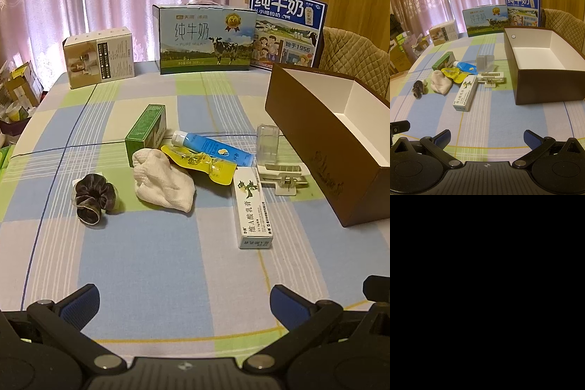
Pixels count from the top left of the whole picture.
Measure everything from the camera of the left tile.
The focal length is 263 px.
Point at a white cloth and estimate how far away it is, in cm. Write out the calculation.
Position in the image: (162, 184)
Endpoints: (133, 171), (195, 187)
Apparent span = √((195 - 133)² + (187 - 171)²) = 64 px
Physical span ≈ 8.5 cm
Depth = focal length · physical span / apparent span = 263 · 8.5 / 64 = 34.9 cm
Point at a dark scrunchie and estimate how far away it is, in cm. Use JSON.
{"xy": [93, 198], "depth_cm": 30.9}
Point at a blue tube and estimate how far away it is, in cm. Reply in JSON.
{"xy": [215, 148], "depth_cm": 41.6}
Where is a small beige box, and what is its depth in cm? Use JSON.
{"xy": [99, 56], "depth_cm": 53.7}
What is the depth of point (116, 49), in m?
0.537
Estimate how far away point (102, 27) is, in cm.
115.2
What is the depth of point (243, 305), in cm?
26.3
